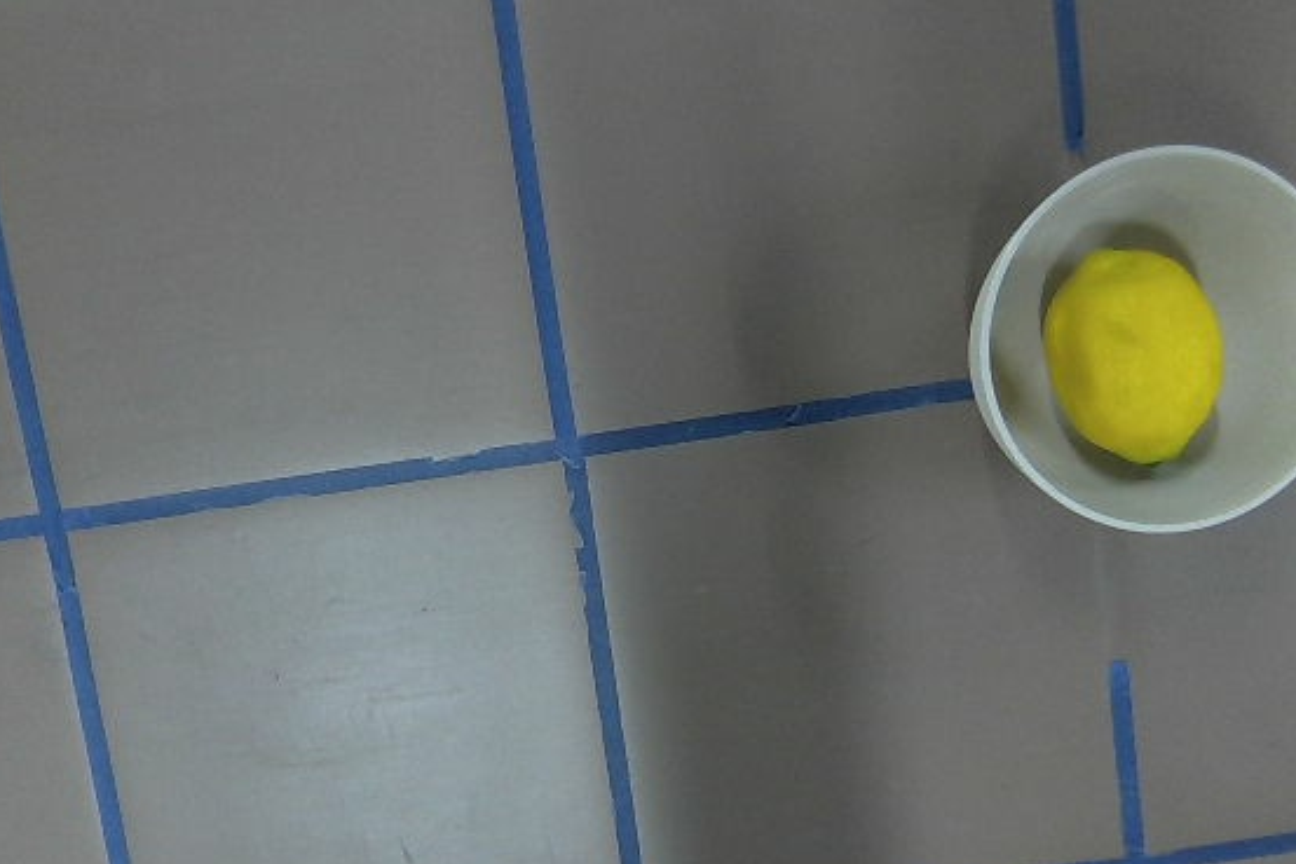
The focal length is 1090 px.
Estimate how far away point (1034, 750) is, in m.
0.517
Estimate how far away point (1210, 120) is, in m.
0.485
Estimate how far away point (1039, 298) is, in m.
0.492
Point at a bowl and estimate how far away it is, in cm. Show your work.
Position in the image: (1205, 207)
Edges: (1154, 148), (1154, 530)
Size in pixels = 530 - 148 = 382 px
Physical size ~ 14.9 cm
Depth = focal length * physical size / size in pixels = 1090 * 14.9 / 382 = 42.5 cm
